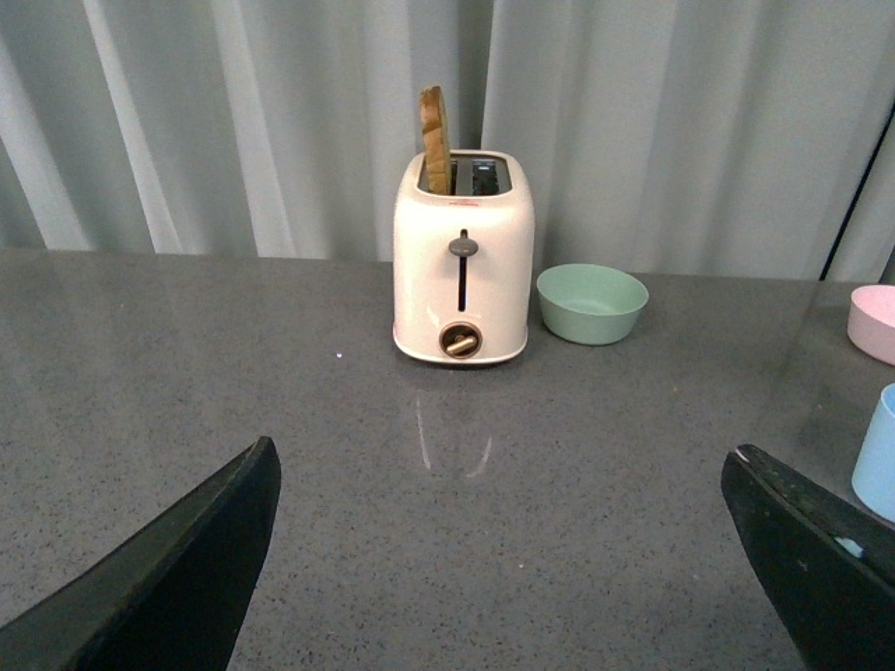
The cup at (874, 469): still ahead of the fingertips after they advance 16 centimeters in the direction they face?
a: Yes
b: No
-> a
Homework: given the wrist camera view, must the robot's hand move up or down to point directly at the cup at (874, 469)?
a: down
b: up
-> a
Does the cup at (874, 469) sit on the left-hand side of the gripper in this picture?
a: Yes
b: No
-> b
